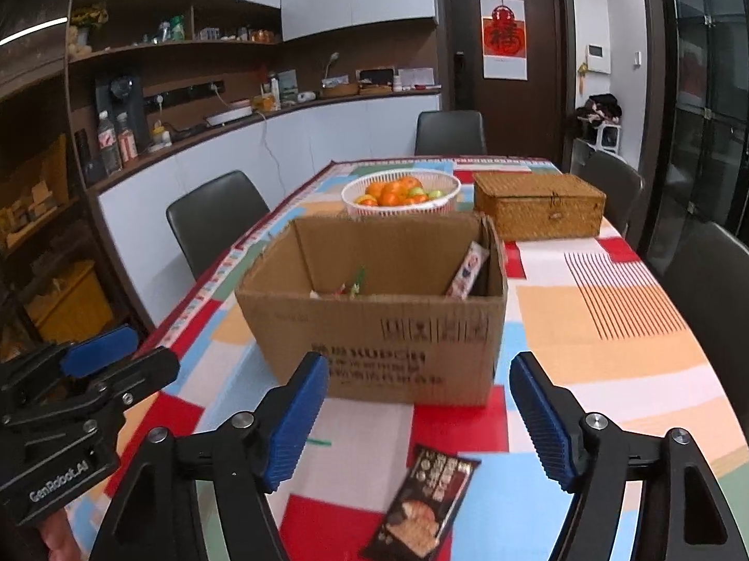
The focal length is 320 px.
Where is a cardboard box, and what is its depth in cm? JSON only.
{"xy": [401, 341], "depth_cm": 24.5}
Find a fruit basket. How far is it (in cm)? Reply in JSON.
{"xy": [433, 179], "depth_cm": 74.8}
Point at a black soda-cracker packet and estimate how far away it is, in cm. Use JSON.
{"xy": [413, 531], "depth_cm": 18.7}
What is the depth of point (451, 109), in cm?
206.6
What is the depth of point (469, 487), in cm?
22.9
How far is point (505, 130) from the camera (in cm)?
222.3
